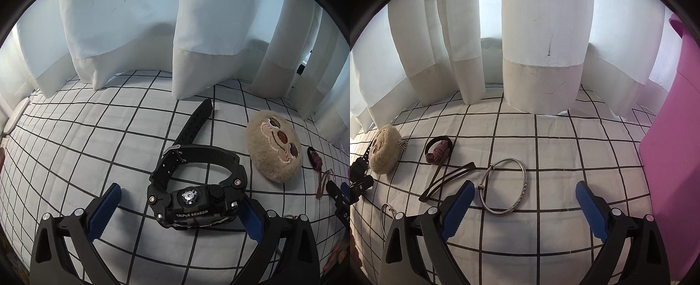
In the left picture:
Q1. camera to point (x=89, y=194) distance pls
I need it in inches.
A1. 4.3

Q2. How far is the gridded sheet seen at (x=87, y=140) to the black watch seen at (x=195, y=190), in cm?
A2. 14.3

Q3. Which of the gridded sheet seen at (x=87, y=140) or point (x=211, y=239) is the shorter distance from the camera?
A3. point (x=211, y=239)

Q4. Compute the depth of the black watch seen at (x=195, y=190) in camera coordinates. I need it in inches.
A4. 2.7

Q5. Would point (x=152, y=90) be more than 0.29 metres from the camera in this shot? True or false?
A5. false

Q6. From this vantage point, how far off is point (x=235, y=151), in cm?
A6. 13.2

